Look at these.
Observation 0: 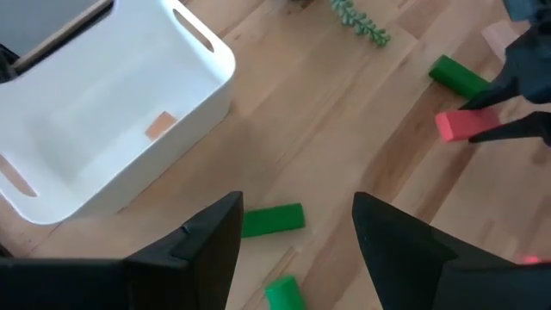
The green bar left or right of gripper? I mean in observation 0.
Right.
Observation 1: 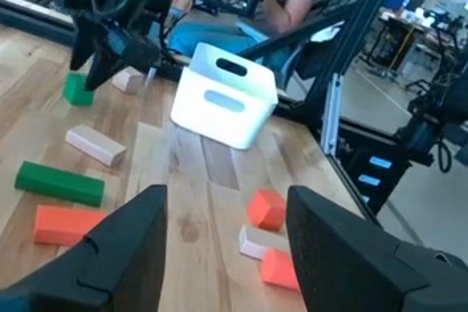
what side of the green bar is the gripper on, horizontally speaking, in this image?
Right.
